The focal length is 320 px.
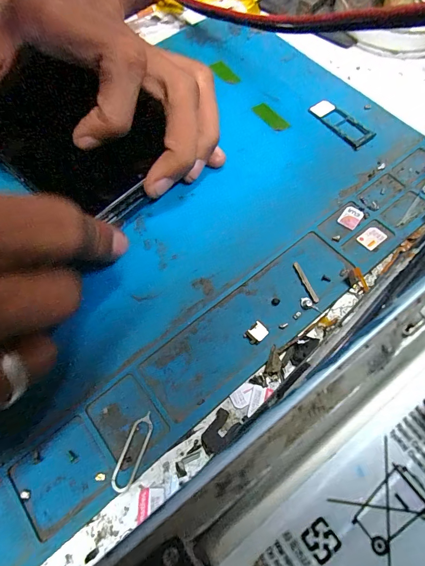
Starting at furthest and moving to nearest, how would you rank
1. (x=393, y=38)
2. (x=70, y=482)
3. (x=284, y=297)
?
1. (x=393, y=38)
2. (x=284, y=297)
3. (x=70, y=482)

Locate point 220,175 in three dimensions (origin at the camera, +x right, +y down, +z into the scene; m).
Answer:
(0.004, -0.057, 0.168)

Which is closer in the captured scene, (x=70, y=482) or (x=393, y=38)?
(x=70, y=482)

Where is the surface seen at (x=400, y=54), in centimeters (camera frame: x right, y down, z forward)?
(12.5, -15.1, 20.9)

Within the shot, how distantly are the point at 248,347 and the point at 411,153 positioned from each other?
0.461 feet

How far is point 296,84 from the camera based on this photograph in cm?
19.2

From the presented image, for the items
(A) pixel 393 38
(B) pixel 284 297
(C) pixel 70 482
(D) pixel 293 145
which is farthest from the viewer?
(A) pixel 393 38

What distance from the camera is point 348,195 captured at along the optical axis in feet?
0.53

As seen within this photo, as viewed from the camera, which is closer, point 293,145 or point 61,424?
point 61,424

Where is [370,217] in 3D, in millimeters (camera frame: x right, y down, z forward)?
(77, -32, 155)

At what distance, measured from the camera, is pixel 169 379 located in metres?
0.12

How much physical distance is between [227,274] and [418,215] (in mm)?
98

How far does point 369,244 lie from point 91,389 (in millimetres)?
136

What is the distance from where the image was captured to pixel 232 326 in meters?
0.13

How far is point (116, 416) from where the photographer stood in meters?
0.12

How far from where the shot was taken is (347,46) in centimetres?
21.2

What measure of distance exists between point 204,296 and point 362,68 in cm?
18.7

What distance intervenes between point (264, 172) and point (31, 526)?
0.18 metres

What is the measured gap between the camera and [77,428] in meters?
0.12

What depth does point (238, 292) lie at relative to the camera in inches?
5.50

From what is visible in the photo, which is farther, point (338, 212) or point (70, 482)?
point (338, 212)

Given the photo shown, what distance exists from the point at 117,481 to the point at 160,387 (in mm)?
34

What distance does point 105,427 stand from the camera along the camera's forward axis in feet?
0.39
